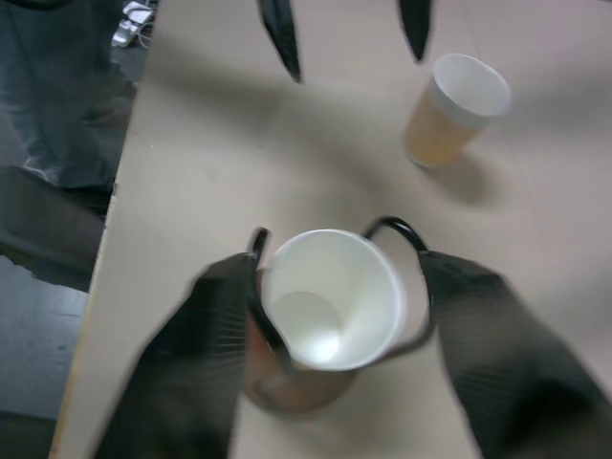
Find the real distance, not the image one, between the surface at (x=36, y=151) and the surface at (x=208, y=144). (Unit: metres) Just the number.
0.791
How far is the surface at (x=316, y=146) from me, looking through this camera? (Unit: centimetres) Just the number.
35.2
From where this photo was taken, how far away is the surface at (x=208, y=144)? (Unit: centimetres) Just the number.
32.7
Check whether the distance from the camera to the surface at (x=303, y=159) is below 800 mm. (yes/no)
yes
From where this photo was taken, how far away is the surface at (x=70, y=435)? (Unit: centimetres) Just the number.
22.3
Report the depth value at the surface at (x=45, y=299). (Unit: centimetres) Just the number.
93.1
